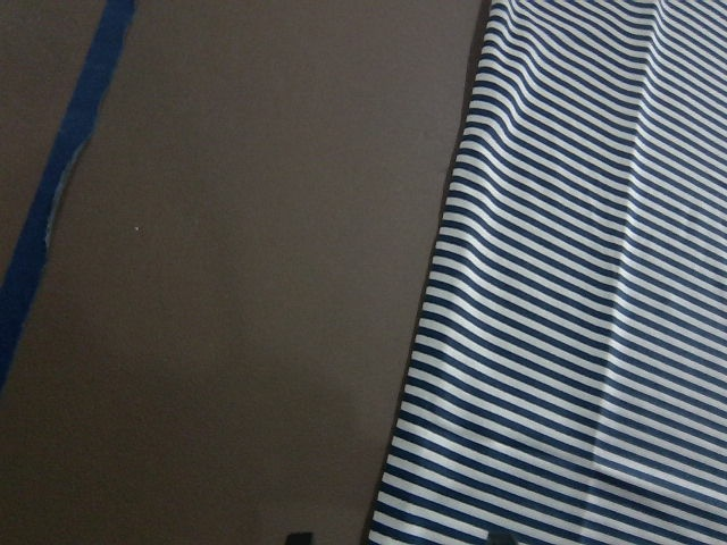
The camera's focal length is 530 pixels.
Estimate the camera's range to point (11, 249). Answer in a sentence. The estimated depth of point (11, 249) from the camera is 6.5 in.
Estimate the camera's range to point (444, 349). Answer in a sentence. The estimated depth of point (444, 349) from the camera is 7.8 in.
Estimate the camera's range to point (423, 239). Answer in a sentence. The estimated depth of point (423, 239) from the camera is 8.2 in.
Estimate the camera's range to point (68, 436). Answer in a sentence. The estimated depth of point (68, 436) from the camera is 6.4 in.
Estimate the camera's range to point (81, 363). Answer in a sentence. The estimated depth of point (81, 363) from the camera is 6.5 in.
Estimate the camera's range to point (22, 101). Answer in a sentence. The estimated depth of point (22, 101) from the camera is 6.8 in.
